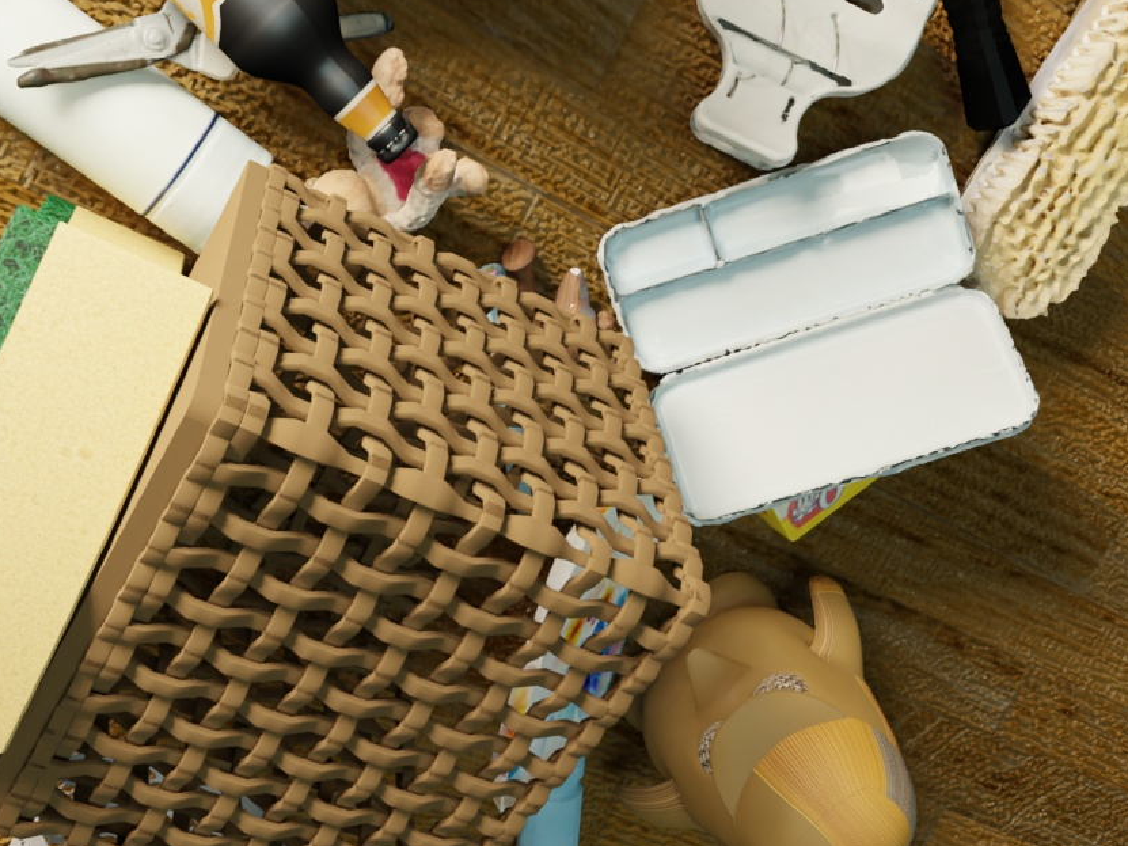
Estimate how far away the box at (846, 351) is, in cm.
70.6
